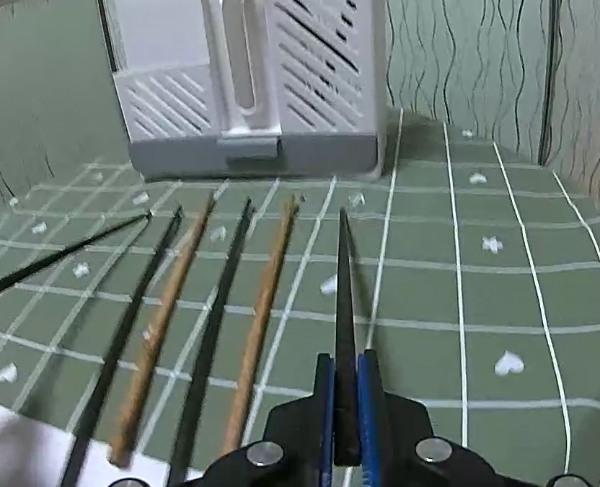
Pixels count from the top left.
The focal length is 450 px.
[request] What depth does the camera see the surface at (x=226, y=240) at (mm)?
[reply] 313 mm
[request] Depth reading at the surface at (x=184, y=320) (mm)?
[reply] 251 mm
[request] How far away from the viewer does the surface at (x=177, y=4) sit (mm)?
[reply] 330 mm
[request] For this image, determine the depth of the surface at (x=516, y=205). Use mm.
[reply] 308 mm
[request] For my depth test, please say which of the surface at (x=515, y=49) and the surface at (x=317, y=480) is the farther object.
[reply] the surface at (x=515, y=49)
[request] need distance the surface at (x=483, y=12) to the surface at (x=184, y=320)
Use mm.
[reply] 587 mm
